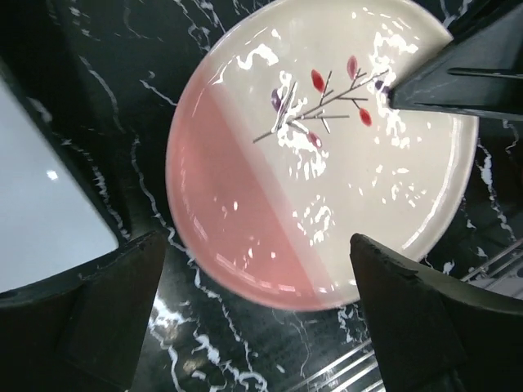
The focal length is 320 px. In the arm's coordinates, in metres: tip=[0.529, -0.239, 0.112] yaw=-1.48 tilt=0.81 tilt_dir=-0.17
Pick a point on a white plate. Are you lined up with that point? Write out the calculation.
White plate: pixel (273, 184)
Spot straight below the gripper: (235, 221)
Error right in the picture ≈ 0.024 m
Error up in the picture ≈ 0.024 m
Picture right, in the arm's axes = (cos(yaw), sin(yaw)) = (cos(-1.48), sin(-1.48)) = (0.091, -0.996)
Picture up, in the arm's axes = (-sin(yaw), cos(yaw)) = (0.996, 0.091)
Move = error right * picture right + error up * picture up = 0.024 * (0.091, -0.996) + 0.024 * (0.996, 0.091) = (0.026, -0.022) m
New position = tip + move = (0.529, -0.239) + (0.026, -0.022) = (0.555, -0.261) m
Distance to move = sqrt(0.026^2 + (-0.022)^2) = 0.034 m
Lined up (within 0.02 m)? 0.034 >= 0.02, so no
